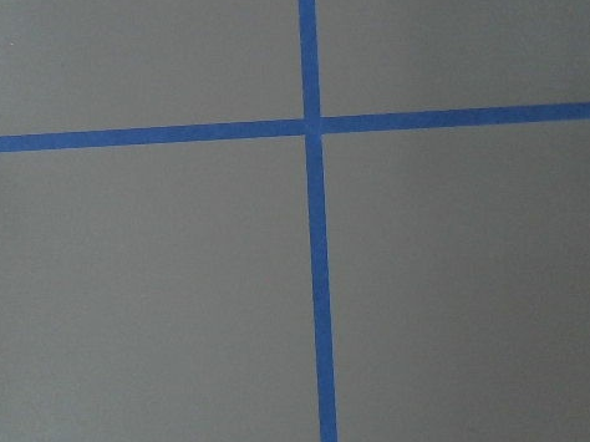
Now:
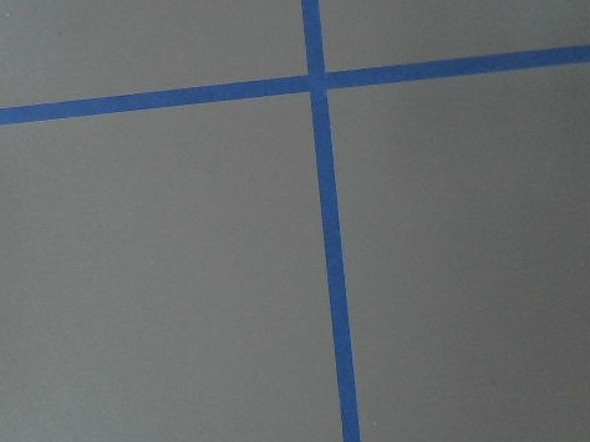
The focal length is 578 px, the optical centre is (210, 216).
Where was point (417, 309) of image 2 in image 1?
[401, 352]
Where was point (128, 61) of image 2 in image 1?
[129, 96]
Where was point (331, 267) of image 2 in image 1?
[319, 307]
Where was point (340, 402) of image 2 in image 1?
[322, 440]
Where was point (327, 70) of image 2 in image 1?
[323, 115]
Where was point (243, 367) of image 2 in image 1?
[228, 402]
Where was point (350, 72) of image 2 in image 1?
[345, 118]
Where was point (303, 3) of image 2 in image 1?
[302, 48]
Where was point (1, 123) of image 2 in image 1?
[1, 151]
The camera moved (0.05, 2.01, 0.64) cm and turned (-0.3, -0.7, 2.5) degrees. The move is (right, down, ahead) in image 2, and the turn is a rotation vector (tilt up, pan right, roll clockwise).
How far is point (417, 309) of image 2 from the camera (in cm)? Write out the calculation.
Match in image 1: (401, 352)
Lens distortion: small
Without the rotation = (401, 352) rotated by (0.3, 0.7, -2.5) degrees = (414, 341)
Disparity in y = 341 - 309 = 32 px
Pixels from centre = 341 - 216 = 125 px
Depth = (focal length · move down - pixels from centre · move ahead) / disparity = (578 · 2.01 - 125 · 0.64) / 32 = (1161.78 - 80) / 32 = 1081.78 / 32 = 33.8 cm
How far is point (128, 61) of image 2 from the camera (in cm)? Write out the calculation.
Match in image 1: (129, 96)
Lens distortion: small
Without the rotation = (129, 96) rotated by (0.3, 0.7, -2.5) degrees = (131, 97)
Disparity in y = 97 - 61 = 36 px
Pixels from centre = 97 - 216 = -119 px
Depth = (focal length · move down - pixels from centre · move ahead) / disparity = (578 · 2.01 - (-119) · 0.64) / 36 = (1161.78 - (-76.16)) / 36 = 1237.94 / 36 = 34.4 cm
